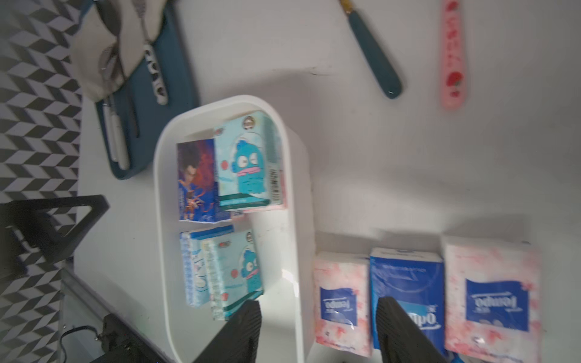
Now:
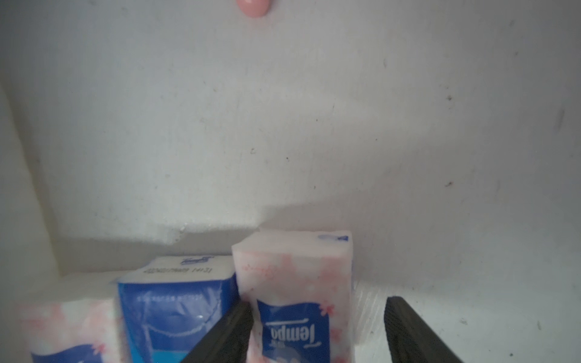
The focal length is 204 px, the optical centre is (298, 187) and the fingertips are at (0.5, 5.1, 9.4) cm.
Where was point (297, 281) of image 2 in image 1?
[503, 266]
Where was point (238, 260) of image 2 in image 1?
[452, 251]
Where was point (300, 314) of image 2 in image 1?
[503, 288]
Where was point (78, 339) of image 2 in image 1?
[345, 284]
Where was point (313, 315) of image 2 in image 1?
[515, 289]
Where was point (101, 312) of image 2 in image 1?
[359, 271]
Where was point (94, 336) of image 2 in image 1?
[354, 284]
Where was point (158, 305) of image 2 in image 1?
[396, 271]
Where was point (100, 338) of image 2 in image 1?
[357, 286]
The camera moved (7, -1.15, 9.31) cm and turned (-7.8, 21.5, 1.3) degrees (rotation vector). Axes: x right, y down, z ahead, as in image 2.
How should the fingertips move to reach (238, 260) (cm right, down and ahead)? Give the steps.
Same point in image 1: (452, 251)
Lens distortion: small
Without the rotation = (452, 251) rotated by (7.8, -21.5, -1.3) degrees = (353, 211)
Parallax in x = 353 - 238 = 115 px
Pixels from centre = 353 - 298 = 55 px
Depth = (focal length · move right - pixels from centre · move ahead) / parallax = (204 · 7 - 55 · 9.31) / 115 = (1428 - 512.05) / 115 = 915.95 / 115 = 8.0 cm
Right of the camera ≈ -2.4 cm
Down from the camera ≈ 2.7 cm
From the fingertips = (right, down, depth) - fingertips = (-2.4, 2.7, 8.0) - (0.5, 5.1, 9.4) = (-2.9, -2.4, -1.4) cm
Between the fingers? no
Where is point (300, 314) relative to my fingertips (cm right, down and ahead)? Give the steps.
Same point in image 1: (503, 288)
Lens distortion: small
Without the rotation = (503, 288) rotated by (7.8, -21.5, -1.3) degrees = (383, 234)
Parallax in x = 383 - 300 = 83 px
Pixels from centre = 383 - 298 = 85 px
Depth = (focal length · move right - pixels from centre · move ahead) / parallax = (204 · 7 - 85 · 9.31) / 83 = (1428 - 791.35) / 83 = 636.65 / 83 = 7.7 cm
Right of the camera ≈ 0.1 cm
Down from the camera ≈ 4.5 cm
From the fingertips = (right, down, depth) - fingertips = (0.1, 4.5, 7.7) - (0.5, 5.1, 9.4) = (-0.4, -0.6, -1.7) cm
Between the fingers? maybe
